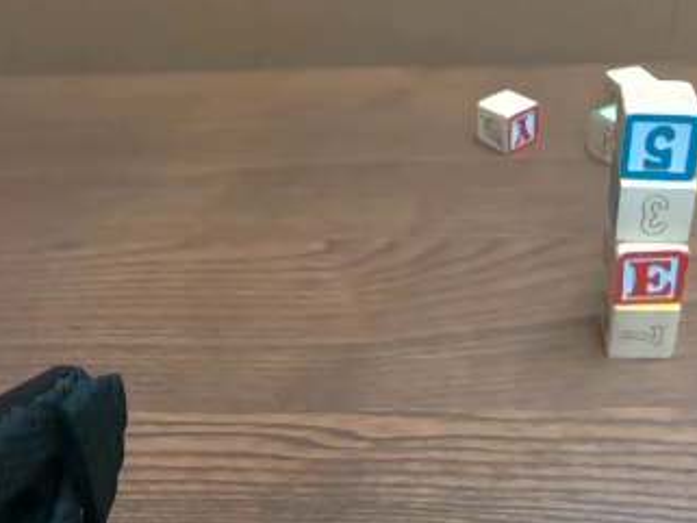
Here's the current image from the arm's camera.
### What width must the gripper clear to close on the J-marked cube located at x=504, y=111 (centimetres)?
4.0 cm.

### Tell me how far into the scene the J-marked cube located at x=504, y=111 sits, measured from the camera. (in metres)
0.472 m.

